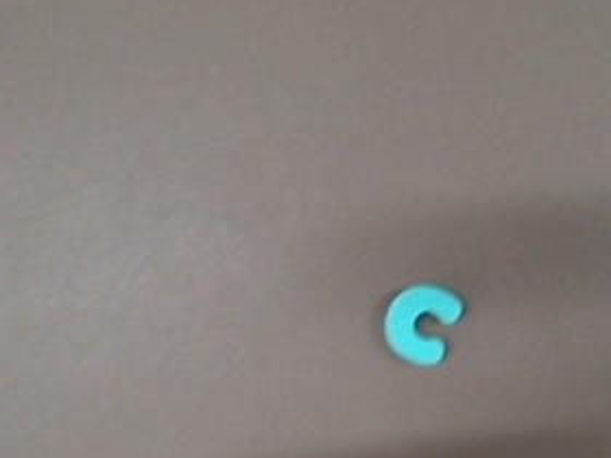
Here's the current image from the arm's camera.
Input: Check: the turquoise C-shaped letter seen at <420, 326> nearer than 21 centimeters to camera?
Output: No.
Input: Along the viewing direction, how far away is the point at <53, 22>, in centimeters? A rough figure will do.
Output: 28 centimeters.
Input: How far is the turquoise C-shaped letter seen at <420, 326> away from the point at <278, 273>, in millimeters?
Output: 48 millimeters.
